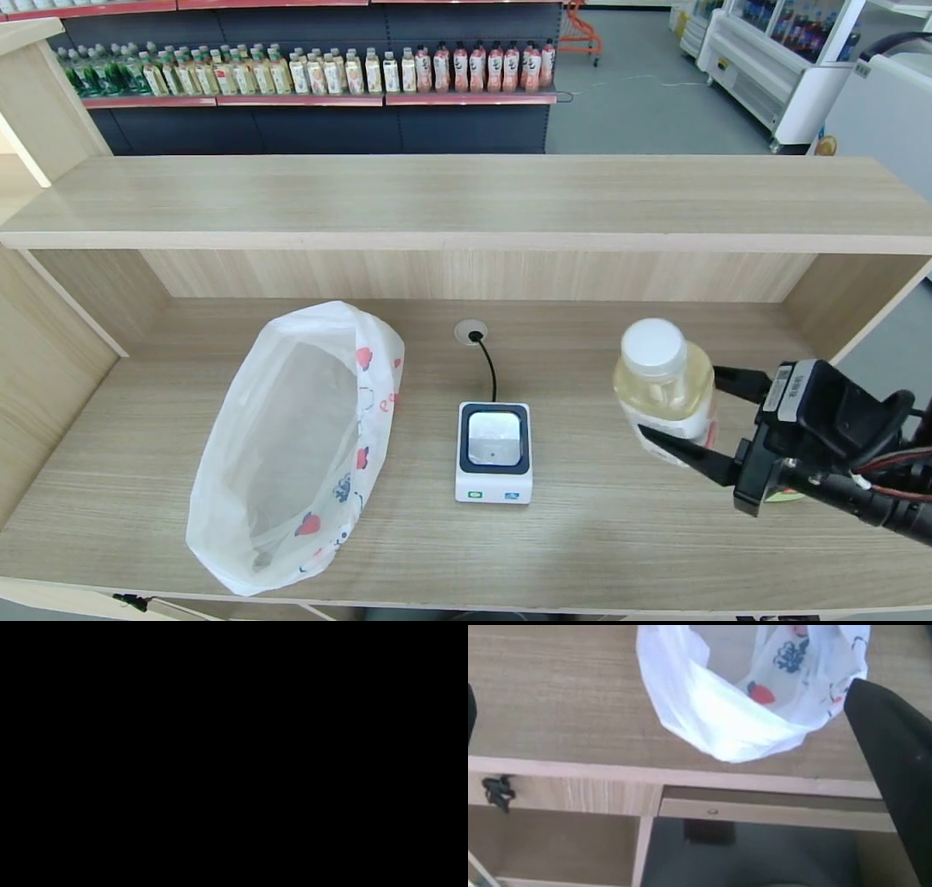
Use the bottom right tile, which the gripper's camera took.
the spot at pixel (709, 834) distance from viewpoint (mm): 1141
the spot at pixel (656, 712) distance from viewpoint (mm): 420
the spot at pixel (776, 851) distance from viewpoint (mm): 1150
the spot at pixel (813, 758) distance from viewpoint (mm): 425
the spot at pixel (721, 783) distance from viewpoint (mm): 416
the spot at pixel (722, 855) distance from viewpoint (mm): 1122
